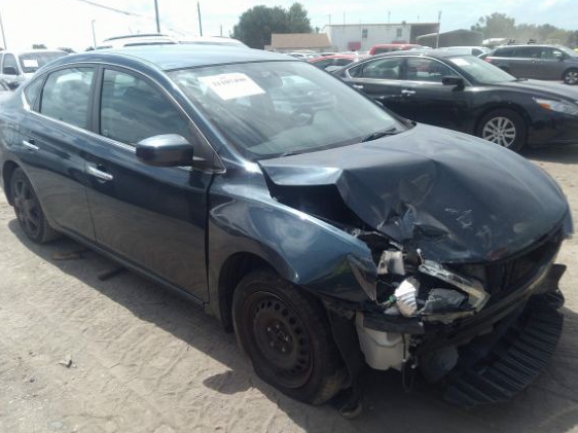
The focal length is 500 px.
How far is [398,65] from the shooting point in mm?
8278

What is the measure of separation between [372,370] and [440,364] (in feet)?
1.89

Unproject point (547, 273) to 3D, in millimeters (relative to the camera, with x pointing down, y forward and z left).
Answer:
(299, 2684, -1366)

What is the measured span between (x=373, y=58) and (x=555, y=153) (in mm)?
3262

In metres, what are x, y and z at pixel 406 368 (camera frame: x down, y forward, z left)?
(0.67, 2.23, -0.52)

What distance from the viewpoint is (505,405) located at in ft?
8.38

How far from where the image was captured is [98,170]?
336 centimetres

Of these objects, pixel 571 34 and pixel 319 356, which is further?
pixel 571 34

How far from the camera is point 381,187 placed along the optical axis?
241 cm

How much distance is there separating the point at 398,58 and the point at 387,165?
6.39 meters

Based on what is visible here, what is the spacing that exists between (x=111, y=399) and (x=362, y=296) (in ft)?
5.00

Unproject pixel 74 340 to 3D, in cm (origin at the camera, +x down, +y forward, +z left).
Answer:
(80, 319, 138)

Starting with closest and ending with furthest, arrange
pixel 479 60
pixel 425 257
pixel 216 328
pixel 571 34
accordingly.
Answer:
1. pixel 425 257
2. pixel 216 328
3. pixel 479 60
4. pixel 571 34

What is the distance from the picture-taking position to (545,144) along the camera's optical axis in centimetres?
722

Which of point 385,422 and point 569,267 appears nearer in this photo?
point 385,422

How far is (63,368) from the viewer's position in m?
2.91

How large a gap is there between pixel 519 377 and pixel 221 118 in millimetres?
2026

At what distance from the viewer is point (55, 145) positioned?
12.4ft

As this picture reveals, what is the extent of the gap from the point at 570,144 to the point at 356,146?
228 inches

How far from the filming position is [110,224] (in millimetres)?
3420

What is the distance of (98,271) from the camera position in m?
4.17

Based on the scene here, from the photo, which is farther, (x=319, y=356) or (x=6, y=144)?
(x=6, y=144)

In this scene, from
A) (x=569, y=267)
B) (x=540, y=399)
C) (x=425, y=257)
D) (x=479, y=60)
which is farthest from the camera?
(x=479, y=60)
